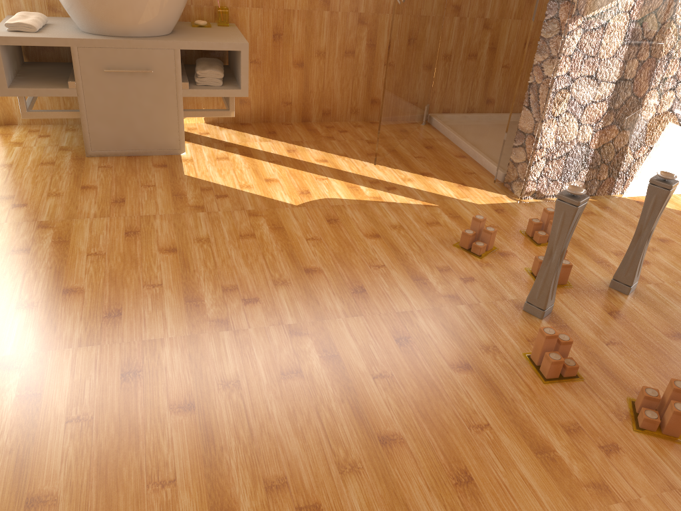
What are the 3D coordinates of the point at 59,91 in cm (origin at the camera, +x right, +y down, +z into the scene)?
(-131, -77, 276)

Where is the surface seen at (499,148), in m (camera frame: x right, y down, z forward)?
(0.96, -0.64, 3.54)

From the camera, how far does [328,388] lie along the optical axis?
1.69 meters

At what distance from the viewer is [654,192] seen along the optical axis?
81.7 inches

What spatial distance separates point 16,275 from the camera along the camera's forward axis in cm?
203

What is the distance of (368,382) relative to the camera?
1726 millimetres

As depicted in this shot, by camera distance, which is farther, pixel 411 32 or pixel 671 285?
pixel 411 32

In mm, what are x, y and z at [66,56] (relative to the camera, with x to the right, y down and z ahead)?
(-1456, -1056, 3138)

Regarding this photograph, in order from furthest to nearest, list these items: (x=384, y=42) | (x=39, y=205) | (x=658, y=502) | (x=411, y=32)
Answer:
(x=384, y=42)
(x=411, y=32)
(x=39, y=205)
(x=658, y=502)

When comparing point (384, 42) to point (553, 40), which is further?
point (384, 42)

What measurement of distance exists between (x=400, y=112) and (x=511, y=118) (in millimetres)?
640

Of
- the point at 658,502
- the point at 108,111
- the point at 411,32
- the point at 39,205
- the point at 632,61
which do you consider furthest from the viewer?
the point at 411,32

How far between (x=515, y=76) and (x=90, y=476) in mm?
3569

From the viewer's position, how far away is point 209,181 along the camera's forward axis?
2.83 m

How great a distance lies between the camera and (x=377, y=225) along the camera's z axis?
2.58 meters

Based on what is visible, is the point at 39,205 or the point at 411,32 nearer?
the point at 39,205

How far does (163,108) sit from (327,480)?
2.15 metres

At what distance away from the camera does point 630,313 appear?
2.16 metres

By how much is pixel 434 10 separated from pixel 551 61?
1004 millimetres

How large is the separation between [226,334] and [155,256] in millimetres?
545

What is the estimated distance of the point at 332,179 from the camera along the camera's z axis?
2.97 meters

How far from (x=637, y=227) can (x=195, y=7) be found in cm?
247

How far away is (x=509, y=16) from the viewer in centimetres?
373
